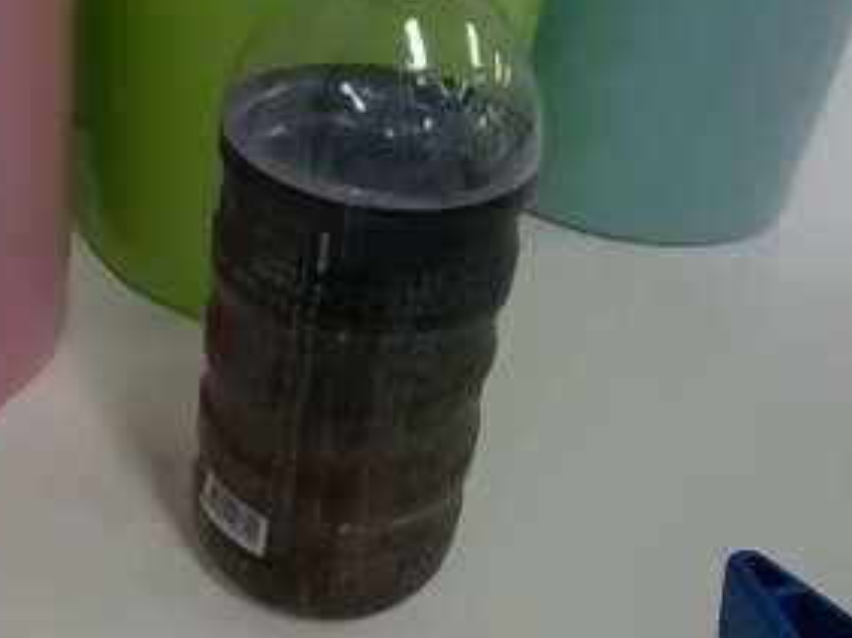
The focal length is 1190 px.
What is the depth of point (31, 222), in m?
0.331
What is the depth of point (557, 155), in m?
0.455
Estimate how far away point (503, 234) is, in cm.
24.4
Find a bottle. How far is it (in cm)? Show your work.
Position in the image: (379, 167)
Edge pixels: (221, 202), (519, 226)
Size in pixels = √((519 − 221)² + (226 − 202)²) = 299 px
True size ≈ 6.2 cm
Depth = focal length × true size / size in pixels = 1190 × 6.2 / 299 = 24.7 cm
